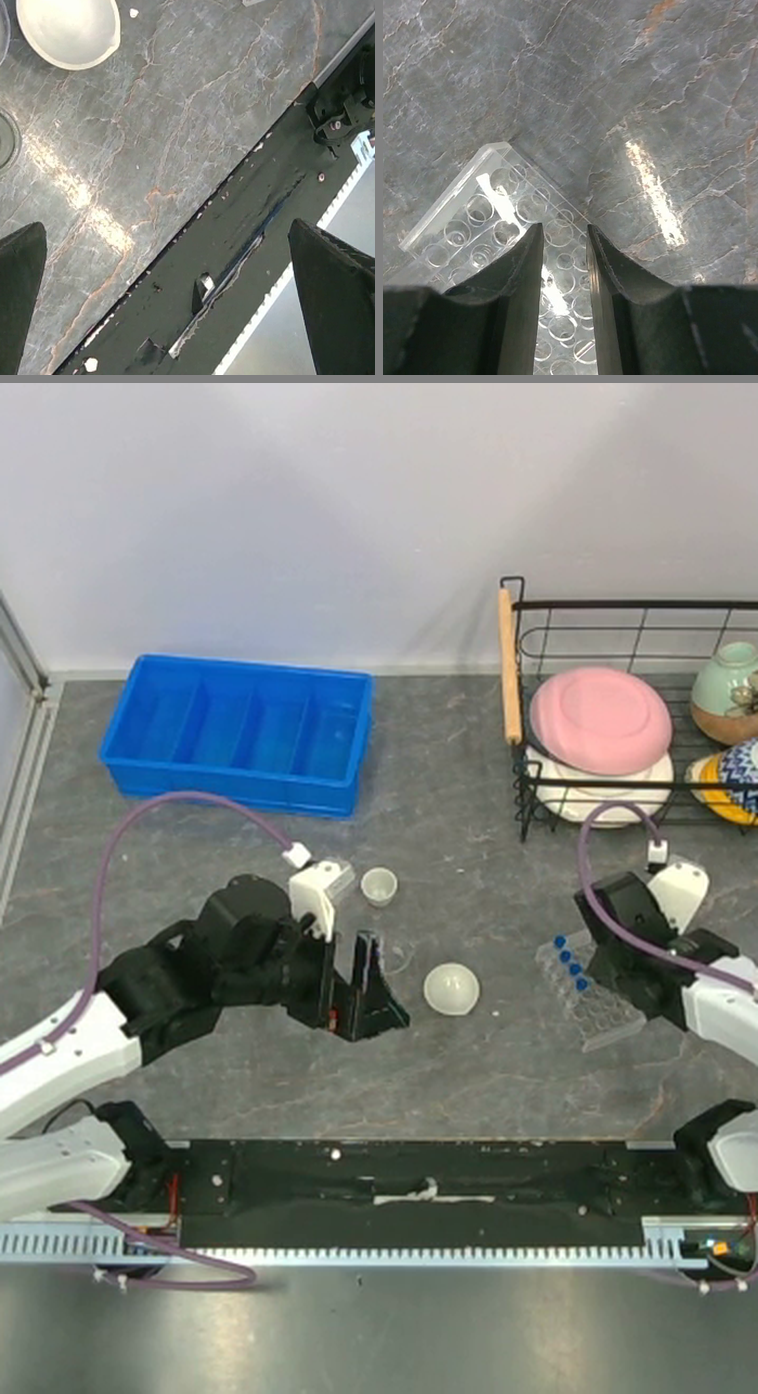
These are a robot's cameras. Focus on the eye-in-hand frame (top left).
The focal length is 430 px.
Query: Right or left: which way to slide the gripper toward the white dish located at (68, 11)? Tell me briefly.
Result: Left, that's it.
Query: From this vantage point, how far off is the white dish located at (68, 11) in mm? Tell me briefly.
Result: About 263 millimetres.
